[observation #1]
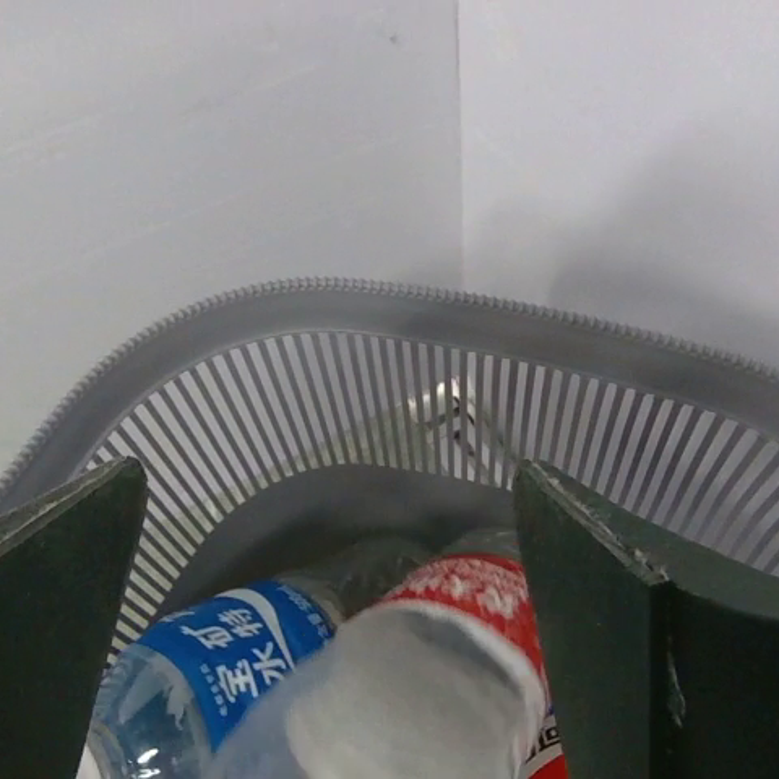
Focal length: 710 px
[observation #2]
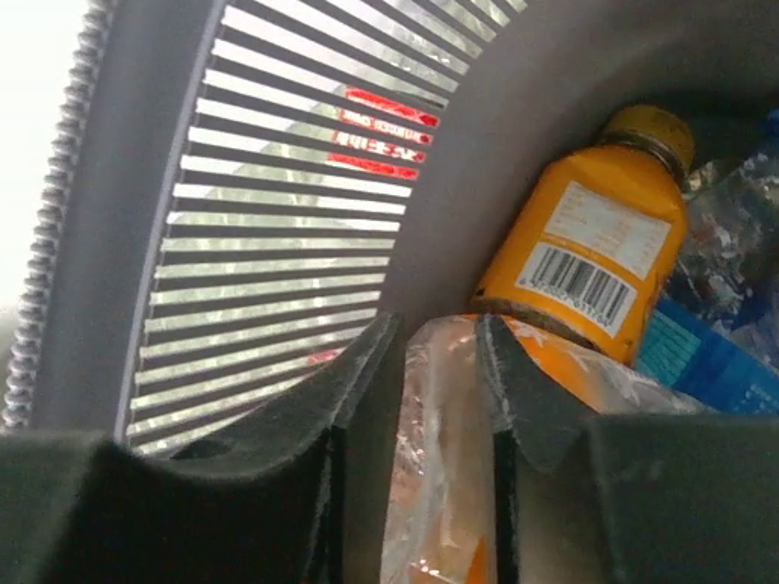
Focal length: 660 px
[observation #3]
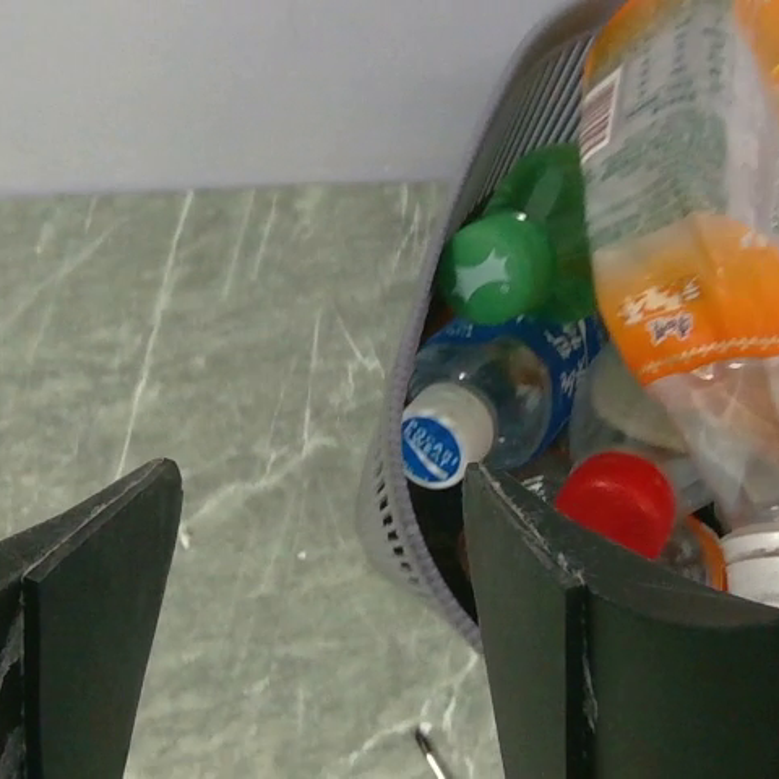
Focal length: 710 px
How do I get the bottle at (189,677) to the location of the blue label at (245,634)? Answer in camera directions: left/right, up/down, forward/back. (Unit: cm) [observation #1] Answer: right by 1.5 cm, up by 0.8 cm, forward by 1.7 cm
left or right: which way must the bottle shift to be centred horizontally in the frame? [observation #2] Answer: left
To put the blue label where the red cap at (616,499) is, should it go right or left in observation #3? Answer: right
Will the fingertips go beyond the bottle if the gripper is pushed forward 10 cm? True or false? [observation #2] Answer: true
